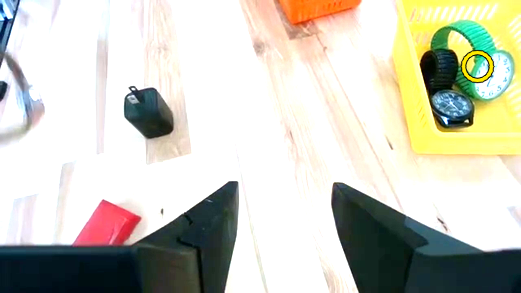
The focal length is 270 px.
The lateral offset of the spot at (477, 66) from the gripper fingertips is 17 centimeters to the right.
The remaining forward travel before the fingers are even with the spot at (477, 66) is 14 centimeters.
